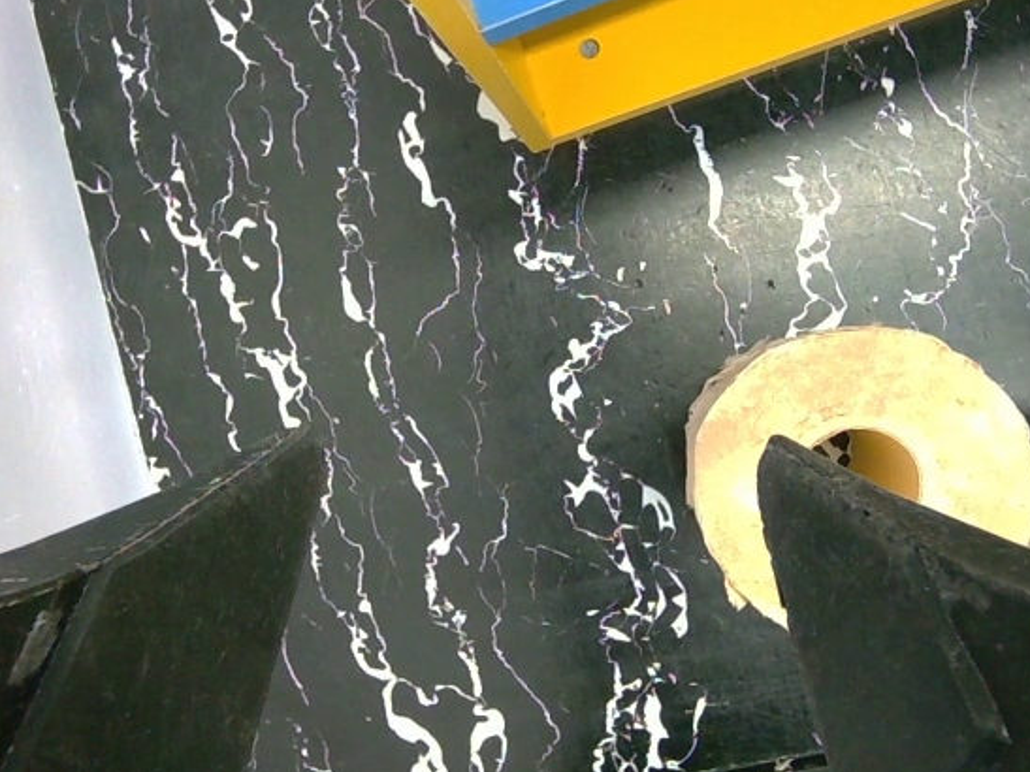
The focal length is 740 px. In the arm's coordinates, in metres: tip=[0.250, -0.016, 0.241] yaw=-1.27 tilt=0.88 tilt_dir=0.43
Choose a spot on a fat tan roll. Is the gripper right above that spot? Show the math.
Fat tan roll: at (940, 435)
Going straight down, the gripper lands at: (614, 386)
Error right in the picture ≈ 0.117 m
Error up in the picture ≈ -0.010 m
Picture right, in the arm's axes = (cos(yaw), sin(yaw)) = (cos(-1.27), sin(-1.27)) = (0.296, -0.955)
Picture up, in the arm's axes = (-sin(yaw), cos(yaw)) = (0.955, 0.296)
Move = error right × picture right + error up × picture up = 0.117 × (0.296, -0.955) + (-0.010) × (0.955, 0.296) = (0.025, -0.115) m
New position = tip + move = (0.250, -0.016) + (0.025, -0.115) = (0.275, -0.131) m
Length of the move = √(0.025² + (-0.115)²) = 0.118 m
Lined up (within 0.02 m)? 0.118 ≥ 0.02, so no
